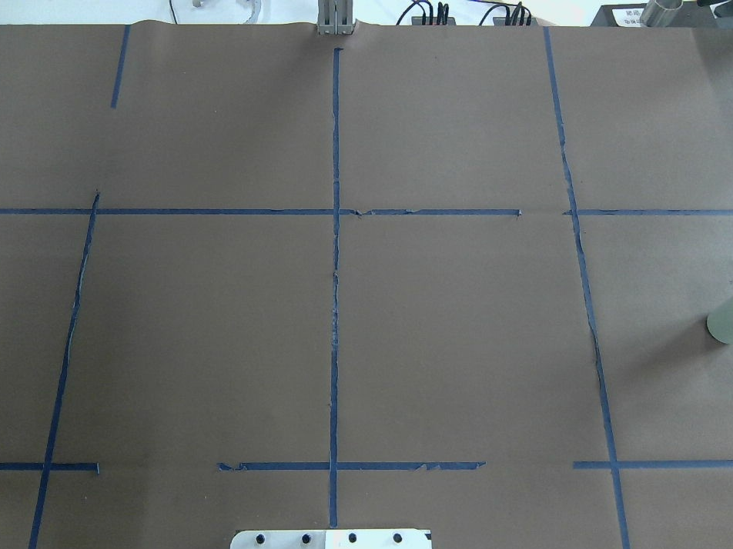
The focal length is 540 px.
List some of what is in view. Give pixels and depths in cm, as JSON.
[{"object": "grey aluminium frame post", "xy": [334, 17], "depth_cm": 99.4}, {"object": "metal cup", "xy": [657, 13], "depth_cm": 107.6}]
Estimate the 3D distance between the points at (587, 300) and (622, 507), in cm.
30.1
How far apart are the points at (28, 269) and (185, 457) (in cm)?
39.8
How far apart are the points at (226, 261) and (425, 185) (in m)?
0.35
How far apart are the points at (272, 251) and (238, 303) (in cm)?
10.1
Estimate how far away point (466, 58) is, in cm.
101.4
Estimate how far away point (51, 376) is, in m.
0.80
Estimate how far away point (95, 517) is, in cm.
73.0
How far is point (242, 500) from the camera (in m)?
0.74
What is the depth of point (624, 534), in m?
0.73
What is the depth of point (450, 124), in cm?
96.3
